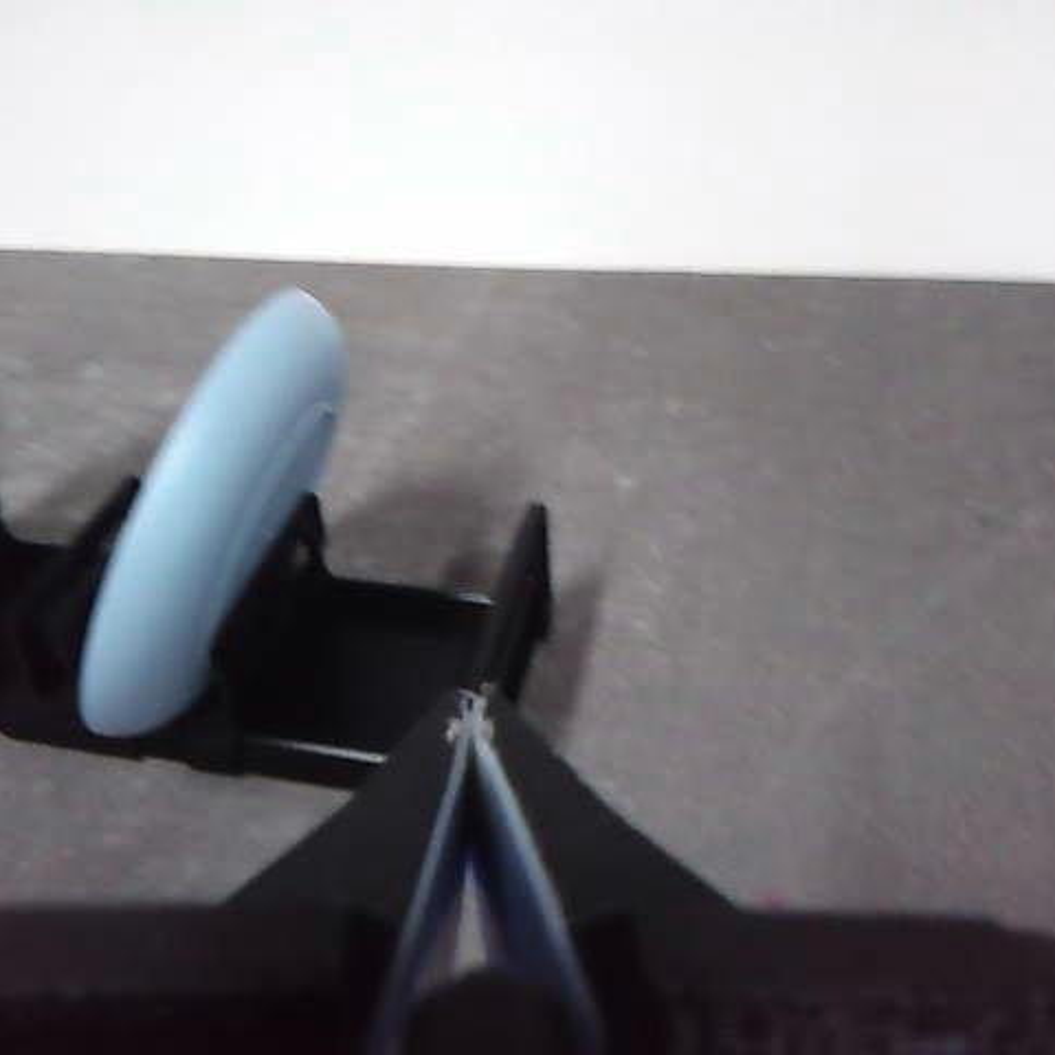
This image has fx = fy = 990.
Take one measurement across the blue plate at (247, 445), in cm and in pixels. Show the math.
Real size ≈ 17.9 cm
Opposite edges: (90, 728), (324, 313)
Size in the image = √((324 − 90)² + (728 − 313)²) = 476 px
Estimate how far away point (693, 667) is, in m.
0.460
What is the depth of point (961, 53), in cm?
65.0
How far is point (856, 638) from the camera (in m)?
0.464
